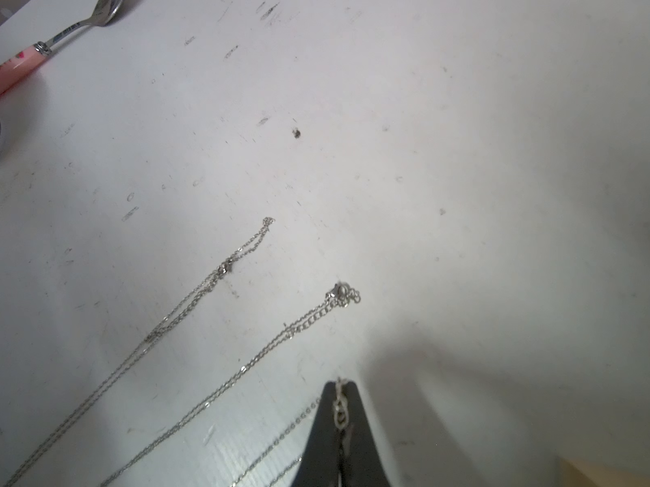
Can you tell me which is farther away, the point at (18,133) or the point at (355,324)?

point at (18,133)

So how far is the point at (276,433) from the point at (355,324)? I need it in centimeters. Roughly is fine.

5

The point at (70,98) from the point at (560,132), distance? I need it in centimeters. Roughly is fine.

32

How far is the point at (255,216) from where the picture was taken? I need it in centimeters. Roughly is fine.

15

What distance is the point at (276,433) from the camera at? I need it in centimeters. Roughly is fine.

12

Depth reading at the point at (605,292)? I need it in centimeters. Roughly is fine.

10

